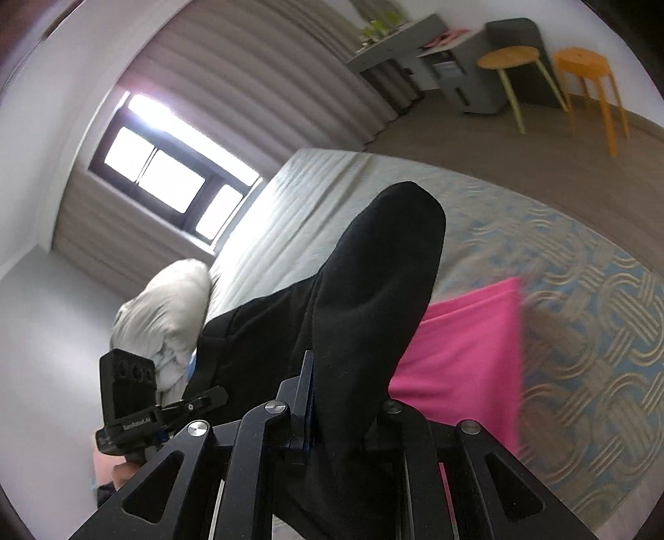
The spot at pixel (177, 229) is at a depth of 2098 mm.
The range offset of the spot at pixel (181, 247) beyond the spot at pixel (162, 279) is 949 mm.
The scene depth at the spot at pixel (549, 296) is 169 mm.
Compared with the spot at pixel (494, 161), the spot at pixel (441, 109) is farther from the lens by 606 mm.
Relative to the camera, the spot at pixel (250, 438) sits at a depth of 62 mm.
A straight line from the spot at pixel (181, 247) to the spot at pixel (162, 279) would be 1139 mm long.
